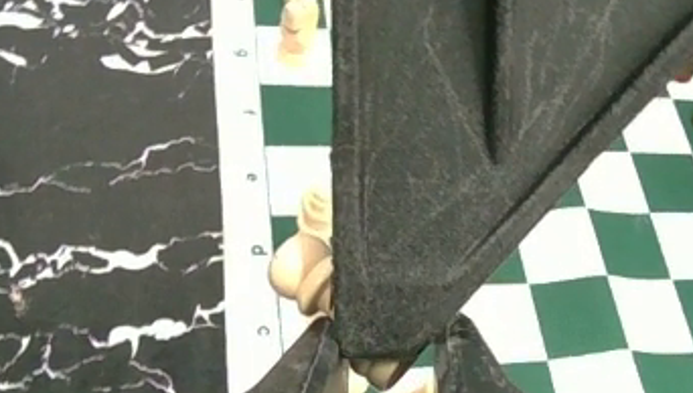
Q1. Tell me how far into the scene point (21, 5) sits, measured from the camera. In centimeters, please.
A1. That's 43.1 cm.

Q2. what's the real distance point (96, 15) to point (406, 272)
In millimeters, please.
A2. My estimate is 348 mm.

